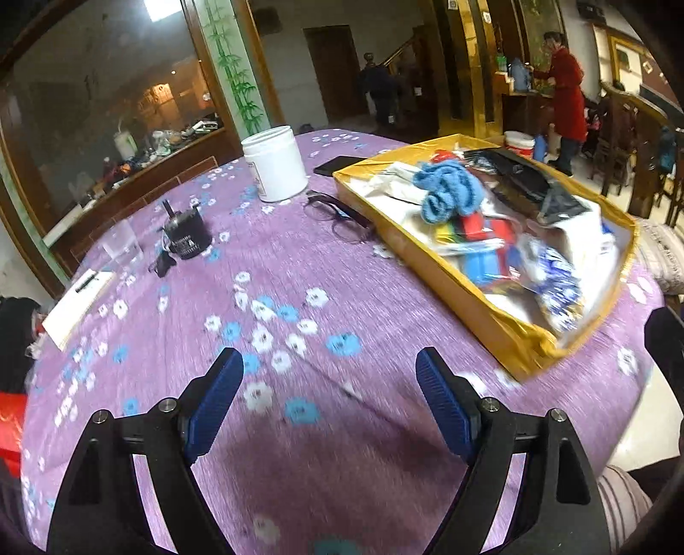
In terms of distance to the camera, which is greater: the spot at pixel (x=350, y=150) or the spot at pixel (x=369, y=446)?
=> The spot at pixel (x=350, y=150).
In terms of distance to the camera, which is greater: the spot at pixel (x=273, y=488) or the spot at pixel (x=404, y=347)?
=> The spot at pixel (x=404, y=347).
In terms of distance to the camera, which is greater: the spot at pixel (x=272, y=295) or the spot at pixel (x=486, y=246)?
=> The spot at pixel (x=272, y=295).
What is the depth value of the spot at pixel (x=228, y=361) (cm)? No need to be exact.
=> 9 centimetres.
Length of the straight line joining the spot at pixel (x=228, y=361) and the spot at pixel (x=350, y=150) (cm)? No need to be exact.
=> 47 centimetres.
dist the spot at pixel (x=404, y=347) to the spot at pixel (x=272, y=295) (cm)? No need to be exact.
=> 12 centimetres.
